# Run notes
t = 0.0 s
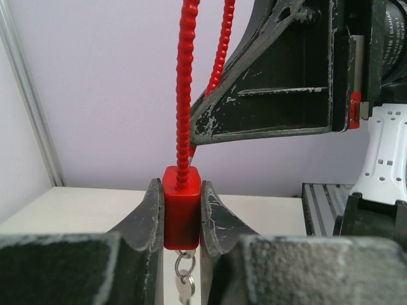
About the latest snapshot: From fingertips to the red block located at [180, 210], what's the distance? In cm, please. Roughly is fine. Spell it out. Three centimetres
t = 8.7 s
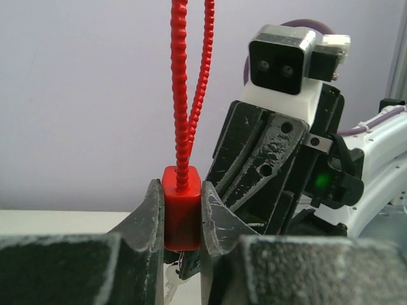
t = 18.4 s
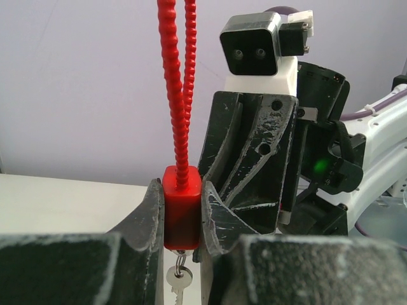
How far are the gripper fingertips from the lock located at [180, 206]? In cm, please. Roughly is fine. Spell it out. Three centimetres
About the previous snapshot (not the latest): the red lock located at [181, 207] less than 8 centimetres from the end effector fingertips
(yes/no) Yes
